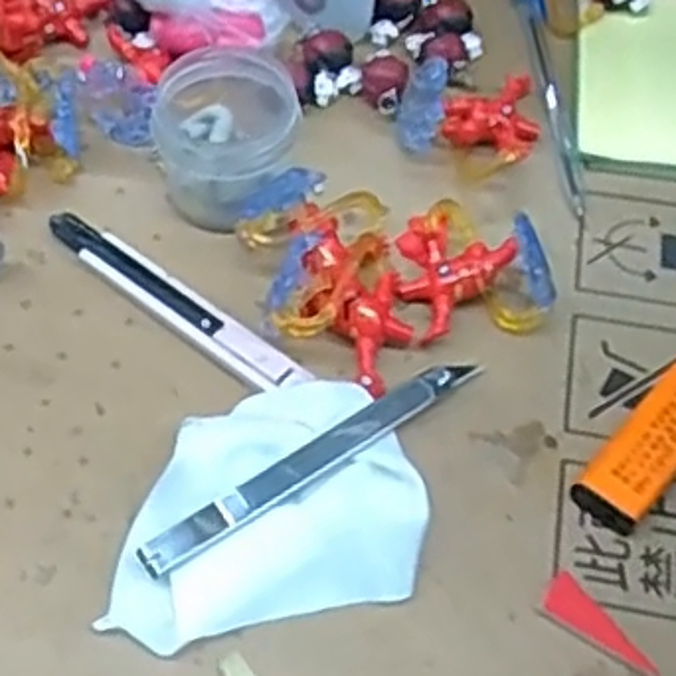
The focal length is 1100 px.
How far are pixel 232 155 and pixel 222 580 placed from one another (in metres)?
0.161

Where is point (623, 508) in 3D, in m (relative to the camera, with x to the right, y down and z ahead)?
(0.090, 0.055, 0.359)

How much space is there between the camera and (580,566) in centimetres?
35.7

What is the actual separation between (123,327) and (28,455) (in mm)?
62

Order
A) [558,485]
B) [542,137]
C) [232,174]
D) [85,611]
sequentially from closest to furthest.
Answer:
[85,611]
[558,485]
[232,174]
[542,137]

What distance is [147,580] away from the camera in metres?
0.336

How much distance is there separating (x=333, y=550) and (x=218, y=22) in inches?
9.10

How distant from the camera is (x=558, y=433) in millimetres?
386

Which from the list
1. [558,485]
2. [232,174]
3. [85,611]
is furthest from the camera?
[232,174]

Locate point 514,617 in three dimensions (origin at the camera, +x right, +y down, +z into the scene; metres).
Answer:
(0.054, 0.087, 0.345)

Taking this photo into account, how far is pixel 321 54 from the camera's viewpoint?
468 mm

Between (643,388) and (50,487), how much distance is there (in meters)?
0.207

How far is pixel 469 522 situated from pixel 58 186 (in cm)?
21.4

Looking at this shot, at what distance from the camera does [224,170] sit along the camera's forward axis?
1.348 ft

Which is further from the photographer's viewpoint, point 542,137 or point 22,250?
point 542,137

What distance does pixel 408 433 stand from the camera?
1.249ft

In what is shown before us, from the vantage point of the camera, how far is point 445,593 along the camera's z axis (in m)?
0.348

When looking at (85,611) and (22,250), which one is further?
(22,250)

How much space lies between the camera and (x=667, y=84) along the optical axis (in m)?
0.479

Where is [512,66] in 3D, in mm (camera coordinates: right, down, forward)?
(73, -115, 486)

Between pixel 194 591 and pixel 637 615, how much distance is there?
0.137 metres

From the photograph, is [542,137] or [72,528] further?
[542,137]

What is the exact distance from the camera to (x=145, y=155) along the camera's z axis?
0.451 meters
